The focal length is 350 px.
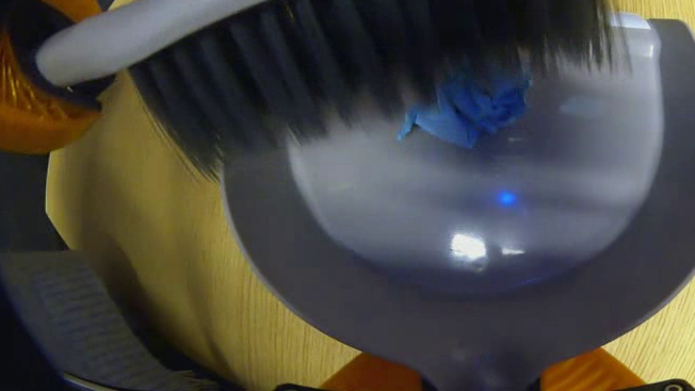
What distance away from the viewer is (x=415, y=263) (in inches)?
6.31

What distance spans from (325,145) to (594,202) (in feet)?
0.442

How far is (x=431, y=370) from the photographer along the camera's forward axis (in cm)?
9.6

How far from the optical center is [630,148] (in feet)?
0.410

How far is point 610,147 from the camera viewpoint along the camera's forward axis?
12.9 centimetres

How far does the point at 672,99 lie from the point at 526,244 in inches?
4.48

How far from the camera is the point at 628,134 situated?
0.411 feet

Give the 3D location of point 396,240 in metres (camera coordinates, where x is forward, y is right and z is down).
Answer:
(0.166, 0.023, 0.024)

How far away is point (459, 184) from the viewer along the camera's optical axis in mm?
158

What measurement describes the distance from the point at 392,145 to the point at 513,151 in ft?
0.190

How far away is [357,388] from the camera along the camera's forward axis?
0.089m

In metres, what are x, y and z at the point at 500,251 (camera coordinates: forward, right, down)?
(0.147, 0.068, 0.030)

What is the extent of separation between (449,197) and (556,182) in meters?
0.052

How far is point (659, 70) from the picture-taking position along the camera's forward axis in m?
0.115

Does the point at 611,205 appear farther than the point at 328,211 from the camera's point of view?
No

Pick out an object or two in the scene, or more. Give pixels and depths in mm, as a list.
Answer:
- grey dustpan (473, 221): 154 mm
